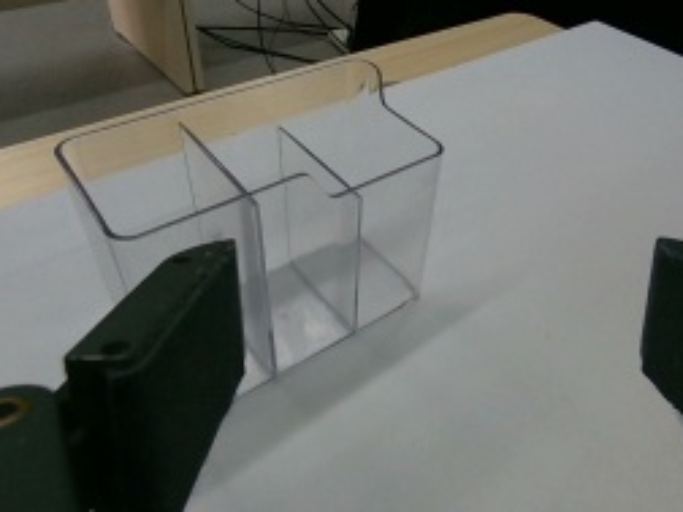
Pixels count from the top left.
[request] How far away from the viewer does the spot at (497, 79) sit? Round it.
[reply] 18 inches.
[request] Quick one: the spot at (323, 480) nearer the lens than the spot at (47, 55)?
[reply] Yes.
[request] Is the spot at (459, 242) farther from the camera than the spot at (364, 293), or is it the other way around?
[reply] The spot at (459, 242).
